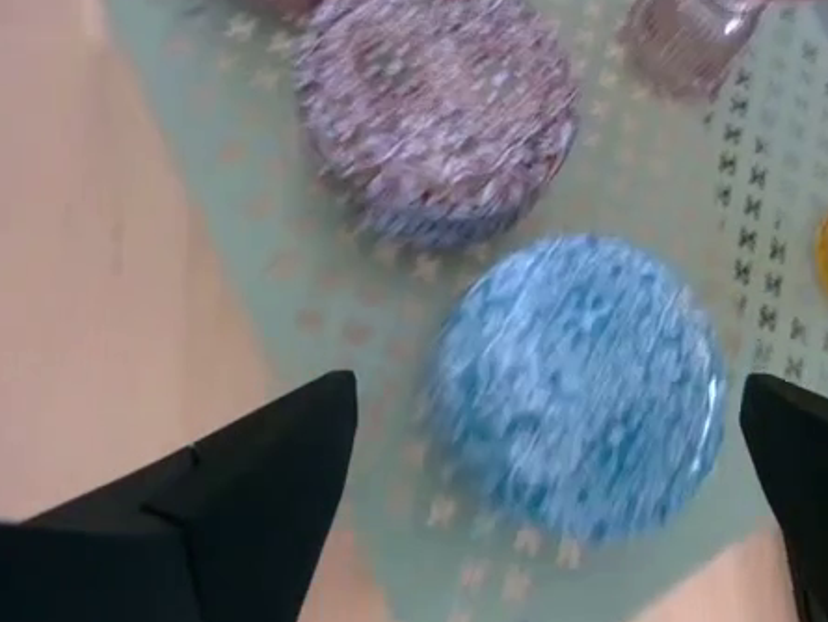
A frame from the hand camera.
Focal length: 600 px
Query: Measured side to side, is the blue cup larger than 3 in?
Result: no
